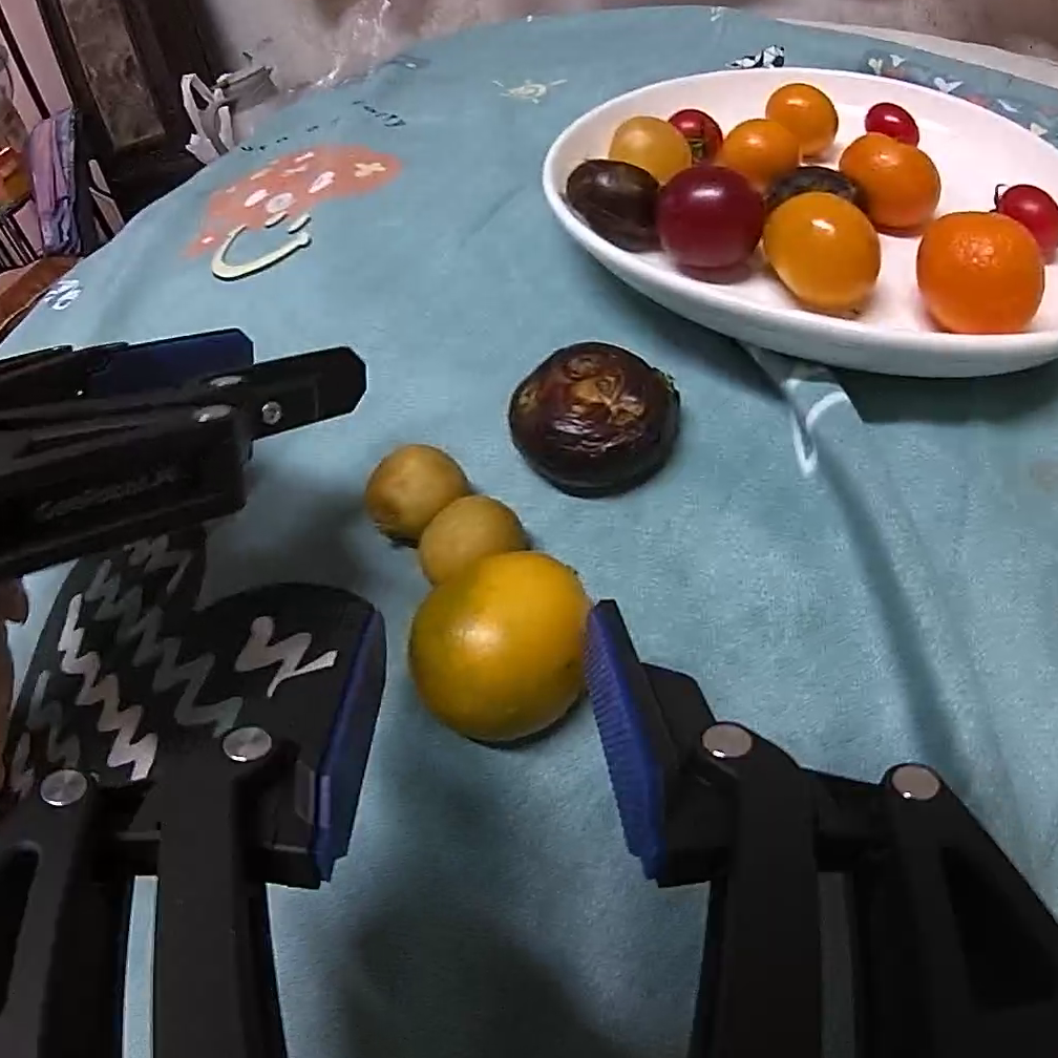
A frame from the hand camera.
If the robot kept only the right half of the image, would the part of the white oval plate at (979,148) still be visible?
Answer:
Yes.
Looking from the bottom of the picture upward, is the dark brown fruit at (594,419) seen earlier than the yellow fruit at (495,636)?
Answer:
No.
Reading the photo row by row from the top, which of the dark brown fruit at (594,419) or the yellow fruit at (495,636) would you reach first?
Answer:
The dark brown fruit.
